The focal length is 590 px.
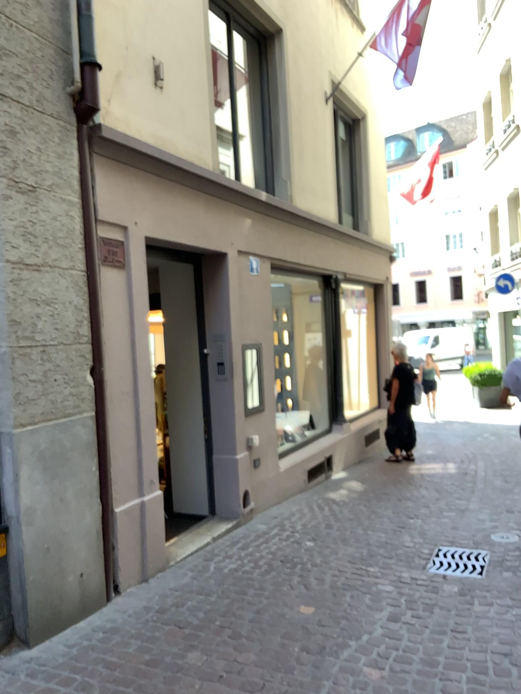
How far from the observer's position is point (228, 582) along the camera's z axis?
12.3 feet

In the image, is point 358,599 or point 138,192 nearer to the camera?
point 358,599

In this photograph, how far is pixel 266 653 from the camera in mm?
2850

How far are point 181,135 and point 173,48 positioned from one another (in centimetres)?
64

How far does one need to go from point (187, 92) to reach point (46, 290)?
2.33 m

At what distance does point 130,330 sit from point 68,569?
1.46 m

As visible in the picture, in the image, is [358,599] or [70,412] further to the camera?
[358,599]

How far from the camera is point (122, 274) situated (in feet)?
12.3

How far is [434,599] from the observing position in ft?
11.4

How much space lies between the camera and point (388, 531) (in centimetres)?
484

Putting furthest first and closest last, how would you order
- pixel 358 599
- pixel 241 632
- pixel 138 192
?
1. pixel 138 192
2. pixel 358 599
3. pixel 241 632

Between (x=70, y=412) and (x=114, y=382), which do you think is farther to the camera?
(x=114, y=382)

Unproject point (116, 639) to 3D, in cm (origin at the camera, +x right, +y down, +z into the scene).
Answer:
(-74, 151, 299)

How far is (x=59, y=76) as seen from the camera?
3307mm

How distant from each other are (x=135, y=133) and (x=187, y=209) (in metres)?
0.70

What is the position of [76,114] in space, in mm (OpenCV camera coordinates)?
(-1070, -1334, 3377)

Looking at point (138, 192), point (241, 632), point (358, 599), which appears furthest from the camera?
point (138, 192)

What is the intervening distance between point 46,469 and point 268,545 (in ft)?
6.81

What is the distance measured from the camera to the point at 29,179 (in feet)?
10.0

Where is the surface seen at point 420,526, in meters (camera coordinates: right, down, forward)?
(1.35, 1.54, 4.98)

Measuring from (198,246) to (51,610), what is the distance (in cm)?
273

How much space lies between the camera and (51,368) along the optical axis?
123 inches

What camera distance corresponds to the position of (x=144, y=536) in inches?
152
